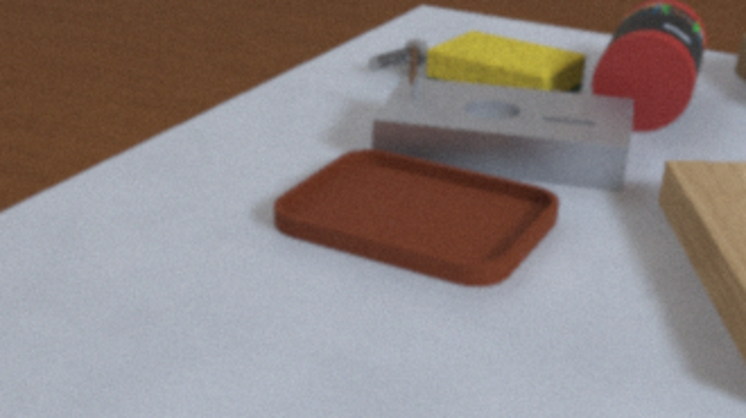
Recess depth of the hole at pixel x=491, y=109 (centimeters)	0.5 cm
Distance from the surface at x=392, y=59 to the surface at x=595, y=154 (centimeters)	24.0 cm
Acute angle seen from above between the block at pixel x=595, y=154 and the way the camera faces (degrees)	77 degrees
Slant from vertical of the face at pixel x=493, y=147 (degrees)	0 degrees
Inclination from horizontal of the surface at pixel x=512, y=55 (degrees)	1 degree
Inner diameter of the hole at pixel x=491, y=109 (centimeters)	3.5 cm
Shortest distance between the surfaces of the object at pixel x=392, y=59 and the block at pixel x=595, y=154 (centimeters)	8.4 cm
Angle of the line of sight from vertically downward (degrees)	64 degrees
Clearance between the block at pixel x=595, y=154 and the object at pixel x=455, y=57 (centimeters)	3.5 cm
